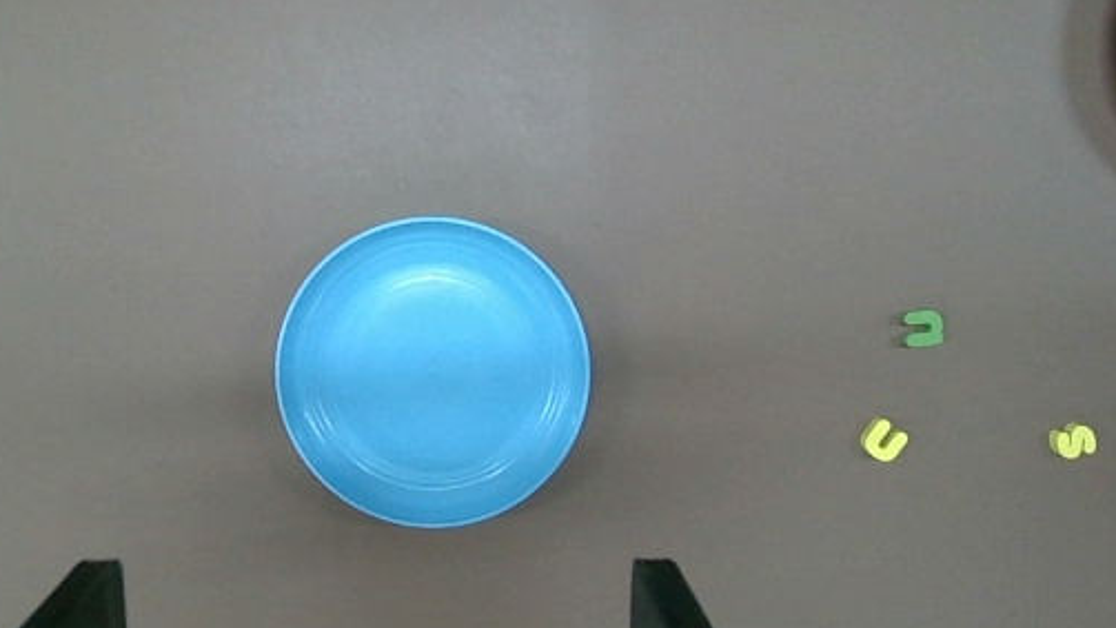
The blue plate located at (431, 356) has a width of 19.6 cm.
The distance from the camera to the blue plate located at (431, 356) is 56.0 cm.
